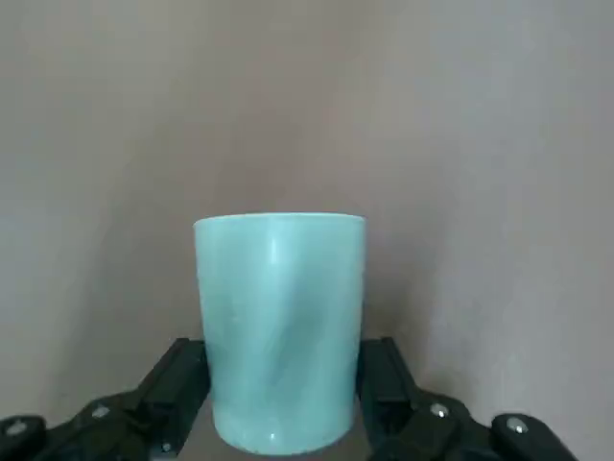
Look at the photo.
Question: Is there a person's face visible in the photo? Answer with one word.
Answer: No

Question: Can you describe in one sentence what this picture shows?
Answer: A pale turquoise cup is held between two black gripper fingers in front of a plain greyish-beige surface.

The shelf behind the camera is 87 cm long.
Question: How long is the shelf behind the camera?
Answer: It is 87 cm long.

Question: From the camera, how far is the surface at (277,66)?
Answer: It's roughly 8.9 inches from the lens.

Question: Please determine whether the surface at (20,291) is closer to the camera than the green IKEA cup @ (277,308). (Y/N)
Answer: N

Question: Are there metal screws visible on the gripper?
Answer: Yes, several silver screws.

